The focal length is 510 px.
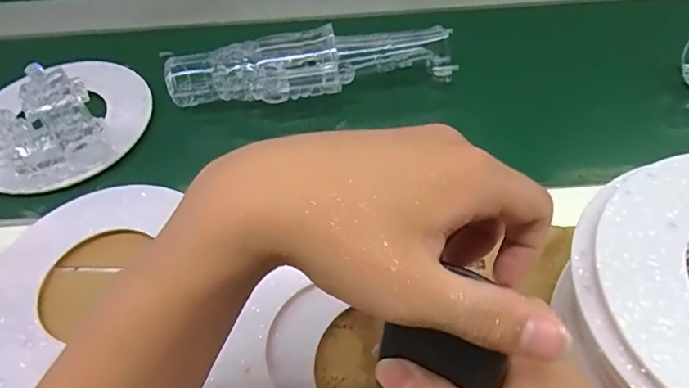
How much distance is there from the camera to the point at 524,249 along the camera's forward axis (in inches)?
9.12

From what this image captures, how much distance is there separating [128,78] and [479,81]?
427 mm

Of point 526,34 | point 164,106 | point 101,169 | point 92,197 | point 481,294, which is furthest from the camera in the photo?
point 526,34

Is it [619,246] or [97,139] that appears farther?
[97,139]

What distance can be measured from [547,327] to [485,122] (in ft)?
1.710

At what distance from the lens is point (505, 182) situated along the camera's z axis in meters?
0.205

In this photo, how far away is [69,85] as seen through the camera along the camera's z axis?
0.457 metres

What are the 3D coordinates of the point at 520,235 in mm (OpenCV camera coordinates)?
(78, 18, 229)

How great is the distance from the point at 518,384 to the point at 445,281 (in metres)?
0.079

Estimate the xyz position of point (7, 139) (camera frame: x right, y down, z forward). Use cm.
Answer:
(-29.5, -4.8, 45.1)

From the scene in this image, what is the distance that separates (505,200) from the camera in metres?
0.207

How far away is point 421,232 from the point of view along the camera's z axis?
0.192 metres

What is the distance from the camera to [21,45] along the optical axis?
0.679 meters

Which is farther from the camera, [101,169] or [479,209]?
[101,169]

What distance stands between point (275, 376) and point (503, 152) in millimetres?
442

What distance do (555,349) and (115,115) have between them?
506 mm

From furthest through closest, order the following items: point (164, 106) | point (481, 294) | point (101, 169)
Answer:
point (164, 106) → point (101, 169) → point (481, 294)

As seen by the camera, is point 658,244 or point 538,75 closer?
point 658,244

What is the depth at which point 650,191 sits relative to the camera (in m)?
0.321

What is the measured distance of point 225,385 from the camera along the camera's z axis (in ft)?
1.143

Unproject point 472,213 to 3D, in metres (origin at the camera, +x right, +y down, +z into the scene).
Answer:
(0.050, 0.007, 0.200)

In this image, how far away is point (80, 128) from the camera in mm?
468

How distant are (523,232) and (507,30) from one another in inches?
19.11
